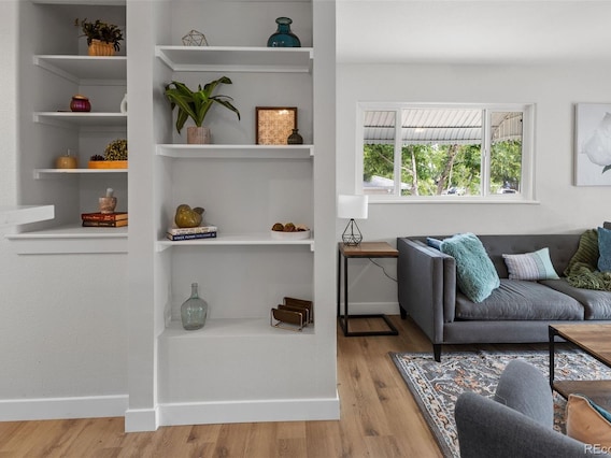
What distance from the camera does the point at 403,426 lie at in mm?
2411

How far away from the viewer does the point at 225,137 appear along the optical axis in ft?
8.84

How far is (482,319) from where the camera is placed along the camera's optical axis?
330 centimetres

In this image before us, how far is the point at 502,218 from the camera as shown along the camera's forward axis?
4463 millimetres

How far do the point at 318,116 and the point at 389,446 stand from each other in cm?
169

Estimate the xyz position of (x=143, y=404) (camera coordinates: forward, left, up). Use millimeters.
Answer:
(2414, 845, -918)

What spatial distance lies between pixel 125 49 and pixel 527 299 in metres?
3.17

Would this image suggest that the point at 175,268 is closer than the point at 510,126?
Yes

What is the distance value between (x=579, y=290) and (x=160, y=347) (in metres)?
3.06

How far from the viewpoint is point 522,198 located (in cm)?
457

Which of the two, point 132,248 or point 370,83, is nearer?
point 132,248

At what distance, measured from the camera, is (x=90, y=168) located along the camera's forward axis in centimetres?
259

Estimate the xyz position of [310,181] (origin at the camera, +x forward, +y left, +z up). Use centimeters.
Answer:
(274, -3, 29)

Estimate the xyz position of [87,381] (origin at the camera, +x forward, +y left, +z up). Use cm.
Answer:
(253, 119, -83)

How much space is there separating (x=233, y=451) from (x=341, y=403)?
73cm

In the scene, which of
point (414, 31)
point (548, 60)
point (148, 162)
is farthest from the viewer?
point (548, 60)

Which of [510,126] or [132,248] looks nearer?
[132,248]

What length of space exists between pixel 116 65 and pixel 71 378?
1.72m

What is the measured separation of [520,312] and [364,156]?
6.62 feet

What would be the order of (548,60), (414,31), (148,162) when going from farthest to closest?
(548,60), (414,31), (148,162)

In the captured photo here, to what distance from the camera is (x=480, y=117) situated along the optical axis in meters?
4.53

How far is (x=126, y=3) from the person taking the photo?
2.41 metres

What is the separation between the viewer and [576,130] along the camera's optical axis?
174 inches
